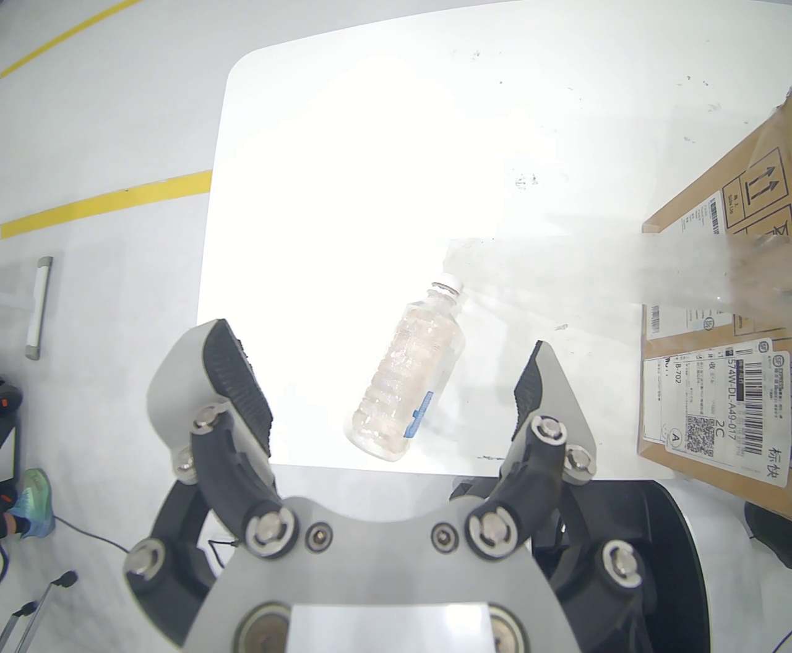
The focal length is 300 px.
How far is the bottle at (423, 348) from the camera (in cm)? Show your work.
Physical size: about 18.9 cm
Endpoints: (372, 454), (458, 279)
Apparent size = sqrt((458 - 372)^2 + (454 - 279)^2) = 195 px
Distance = focal length * physical size / apparent size = 300 * 18.9 / 195 = 29.1 cm
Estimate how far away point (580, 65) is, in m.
0.330
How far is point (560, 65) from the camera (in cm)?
33.4
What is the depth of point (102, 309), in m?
1.187
